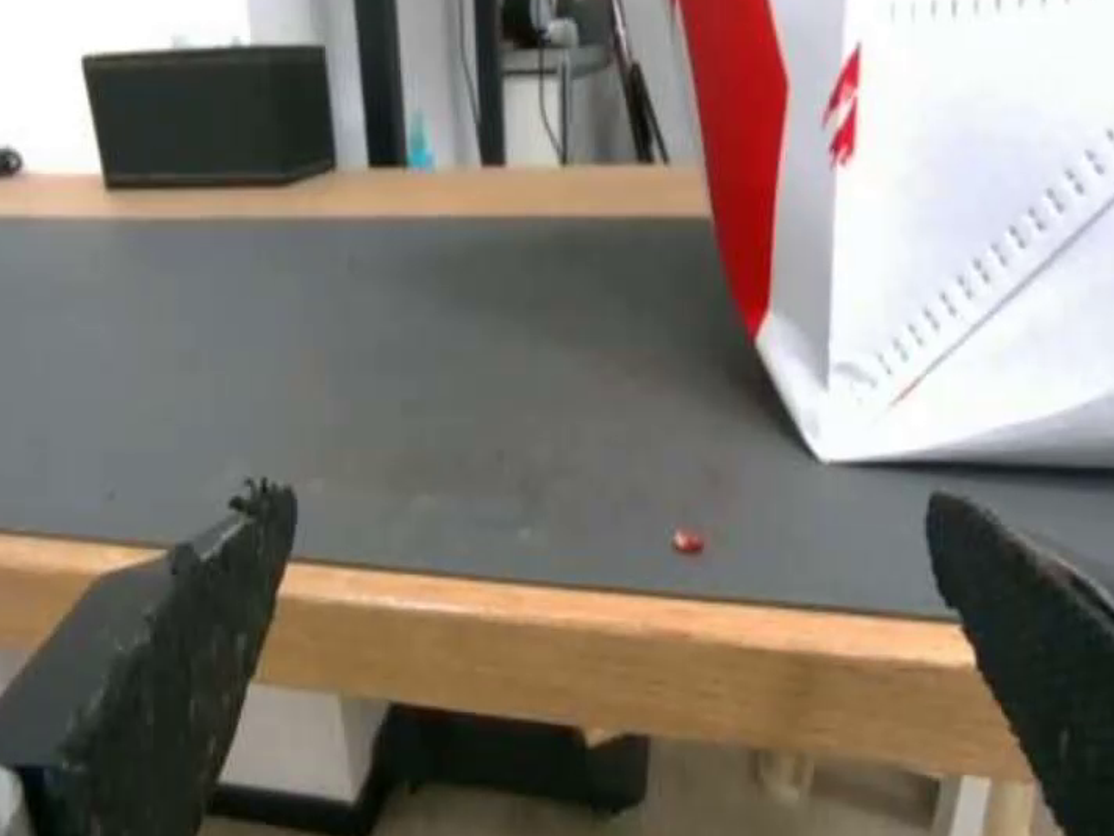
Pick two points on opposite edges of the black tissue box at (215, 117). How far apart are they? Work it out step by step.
Physical size ≈ 22.8 cm
Edge pixels: (94, 124), (328, 111)
Size in the image = √((328 − 94)² + (124 − 111)²) = 234 px
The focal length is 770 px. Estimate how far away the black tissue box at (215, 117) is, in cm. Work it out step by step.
Distance = focal length × physical size / size in the image = 770 × 22.8 / 234 = 75.0 cm
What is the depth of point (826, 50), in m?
0.23
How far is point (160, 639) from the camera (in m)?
0.09
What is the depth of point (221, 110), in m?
0.74
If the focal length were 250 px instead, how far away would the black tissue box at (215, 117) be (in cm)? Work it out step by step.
Distance = focal length × physical size / size in the image = 250 × 22.8 / 234 = 24.4 cm
